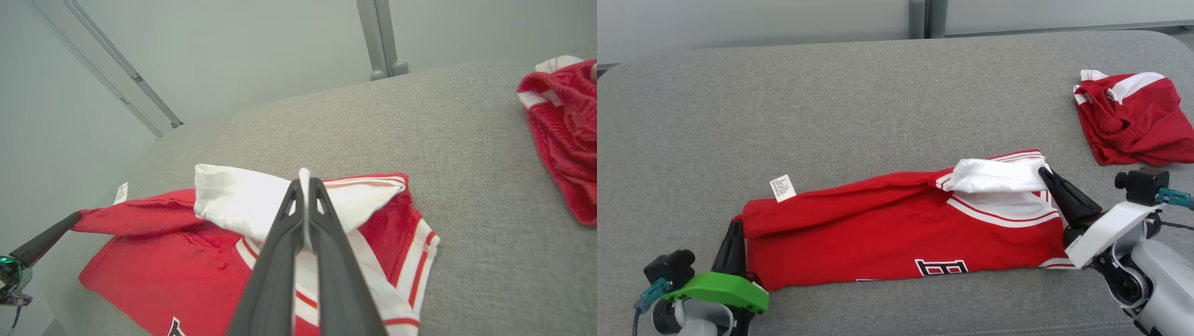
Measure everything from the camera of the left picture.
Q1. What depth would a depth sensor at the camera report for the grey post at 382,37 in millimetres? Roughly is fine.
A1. 571 mm

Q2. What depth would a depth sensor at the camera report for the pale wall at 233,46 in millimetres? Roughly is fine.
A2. 725 mm

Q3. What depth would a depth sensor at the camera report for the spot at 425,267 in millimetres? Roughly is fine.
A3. 146 mm

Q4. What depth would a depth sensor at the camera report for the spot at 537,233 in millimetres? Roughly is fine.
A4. 133 mm

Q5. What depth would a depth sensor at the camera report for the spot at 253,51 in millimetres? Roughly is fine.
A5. 713 mm

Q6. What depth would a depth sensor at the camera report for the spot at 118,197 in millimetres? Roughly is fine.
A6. 506 mm

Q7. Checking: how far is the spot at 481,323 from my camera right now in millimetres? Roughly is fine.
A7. 120 mm

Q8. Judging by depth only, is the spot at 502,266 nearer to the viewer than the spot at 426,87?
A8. Yes

